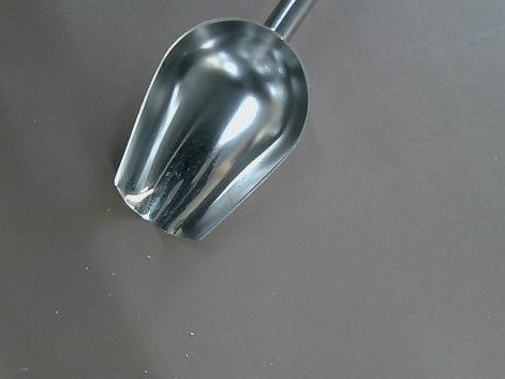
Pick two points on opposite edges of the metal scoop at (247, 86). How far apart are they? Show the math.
Physical size ≈ 9.1 cm
Endpoints: (166, 54), (306, 110)
Size in pixels = √((306 - 166)² + (110 - 54)²) = 151 px
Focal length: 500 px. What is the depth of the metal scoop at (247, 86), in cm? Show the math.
Distance from the camera = focal length × physical size / size in pixels = 500 × 9.1 / 151 = 30.1 cm
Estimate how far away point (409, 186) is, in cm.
35.3
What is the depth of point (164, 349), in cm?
35.2
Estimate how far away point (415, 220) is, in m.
0.35
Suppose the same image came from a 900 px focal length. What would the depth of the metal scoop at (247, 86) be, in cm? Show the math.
Distance from the camera = focal length × physical size / size in pixels = 900 × 9.1 / 151 = 54.2 cm
